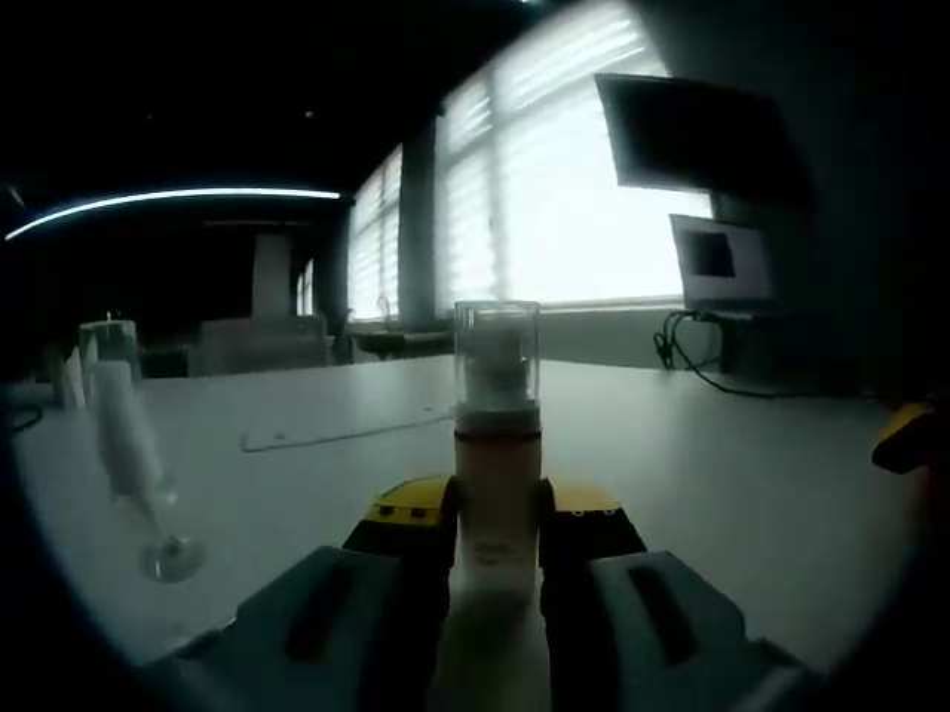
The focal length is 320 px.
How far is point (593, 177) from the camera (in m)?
1.219
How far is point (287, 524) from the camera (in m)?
0.147
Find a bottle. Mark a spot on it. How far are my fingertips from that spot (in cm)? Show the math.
Where the fingertips would meet: pixel (472, 462), depth ~ 12.4 cm
Bottle: pixel (496, 333), depth ~ 9.8 cm
Ahead = object depth - fingertip depth = 9.8 - 12.4 = -2.6 cm
Right of the fingertips ~ 0.8 cm
Down from the fingertips ~ -5.3 cm
Straight-line distance = sqrt(ahead**2 + right**2 + down**2) = sqrt((-2.6)**2 + 0.8**2 + (-5.3)**2) = 6.0 cm
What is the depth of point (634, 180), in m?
0.619
